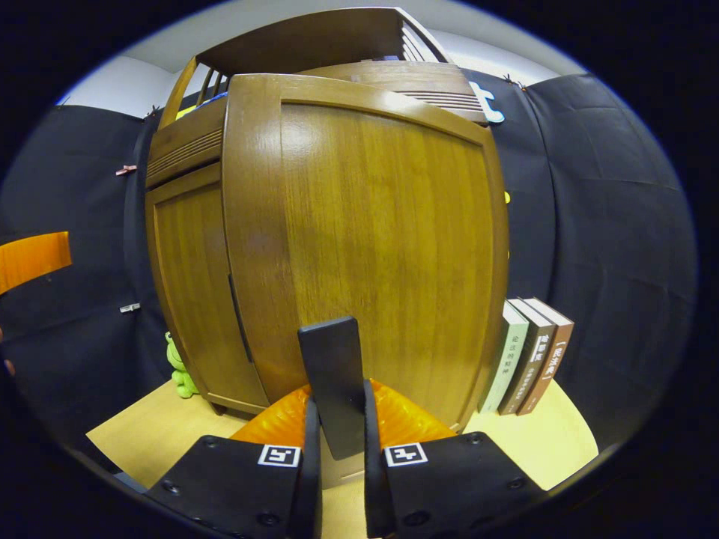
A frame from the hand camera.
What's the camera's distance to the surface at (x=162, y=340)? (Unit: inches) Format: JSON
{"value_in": 28.4}
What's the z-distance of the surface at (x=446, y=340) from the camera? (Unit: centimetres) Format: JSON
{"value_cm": 21.3}
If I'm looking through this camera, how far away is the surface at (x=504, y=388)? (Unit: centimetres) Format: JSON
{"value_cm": 39.1}
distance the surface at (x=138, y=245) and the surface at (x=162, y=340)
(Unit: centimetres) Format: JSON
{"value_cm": 47.0}
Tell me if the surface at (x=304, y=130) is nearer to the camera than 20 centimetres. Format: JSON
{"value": true}
